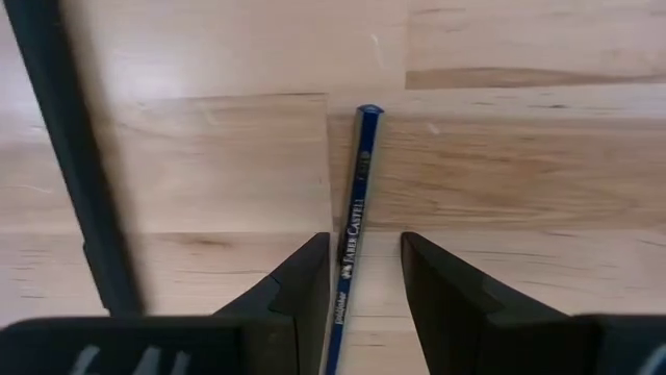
Compute the depth of the point at (x=538, y=229) in camera coordinates. I need it in centimetres.
about 10.7 centimeters
Range to the point at (x=593, y=132) in centimetres?
about 9.4 centimeters
Work out whether the point at (x=147, y=258) or the point at (x=286, y=126) is the more distant one.
the point at (x=147, y=258)
Estimate, in the real 3D scene, the distance from the point at (x=593, y=132) to the point at (x=147, y=258). I need it in centimetres.
about 14.6 centimeters
Looking at this photo, what's the depth of the point at (x=650, y=270) in centimetres?
about 11.3 centimeters
Report the point-to-point distance between the point at (x=386, y=253) and the point at (x=286, y=126). I need it in centimetres.
about 5.3 centimeters
Less than 20 centimeters between the lens and the point at (x=169, y=213)? Reply YES or NO.
YES
